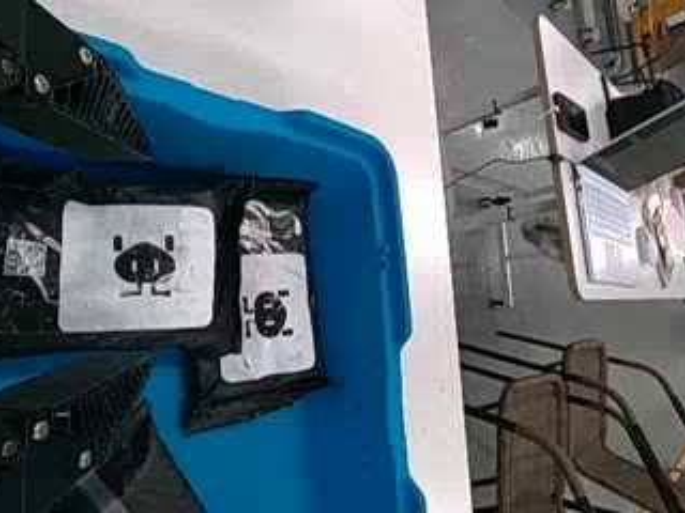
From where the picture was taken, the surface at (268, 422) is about 279 mm away.
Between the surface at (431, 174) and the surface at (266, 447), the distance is 300 mm.
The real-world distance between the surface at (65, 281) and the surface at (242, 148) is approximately 102 mm.
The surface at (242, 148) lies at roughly 229 mm from the camera.
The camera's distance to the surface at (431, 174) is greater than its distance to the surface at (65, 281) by 283 mm.
